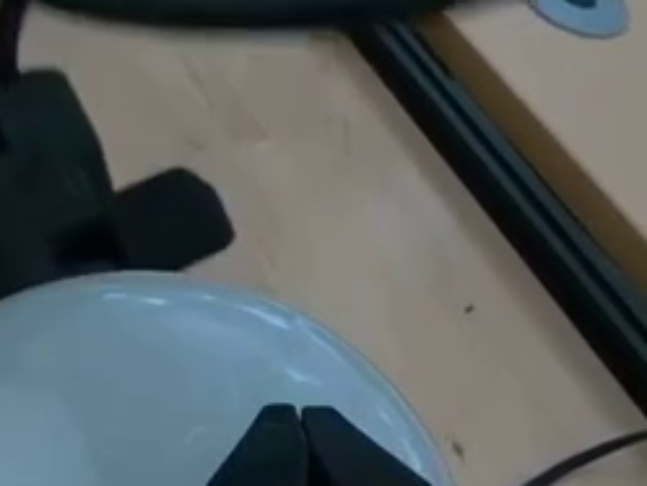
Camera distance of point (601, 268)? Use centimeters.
Maybe 37.8 cm.
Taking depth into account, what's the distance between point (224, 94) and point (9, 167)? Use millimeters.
My estimate is 217 mm.
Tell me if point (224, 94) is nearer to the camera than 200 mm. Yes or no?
No.
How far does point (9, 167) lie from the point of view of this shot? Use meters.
Its depth is about 0.177 m.
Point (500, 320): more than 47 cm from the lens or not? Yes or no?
No.
